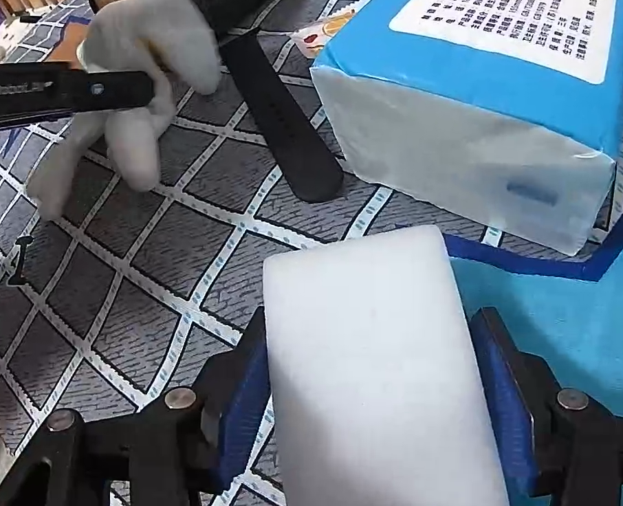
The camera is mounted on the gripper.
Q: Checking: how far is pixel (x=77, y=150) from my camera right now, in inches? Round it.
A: Approx. 8 in
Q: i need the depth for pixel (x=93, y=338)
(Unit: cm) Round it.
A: Approx. 16 cm
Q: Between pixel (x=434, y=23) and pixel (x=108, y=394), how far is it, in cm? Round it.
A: Approx. 17 cm
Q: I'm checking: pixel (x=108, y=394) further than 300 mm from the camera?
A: No
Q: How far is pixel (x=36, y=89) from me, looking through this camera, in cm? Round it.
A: Approx. 13 cm
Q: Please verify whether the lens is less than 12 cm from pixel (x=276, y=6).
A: No
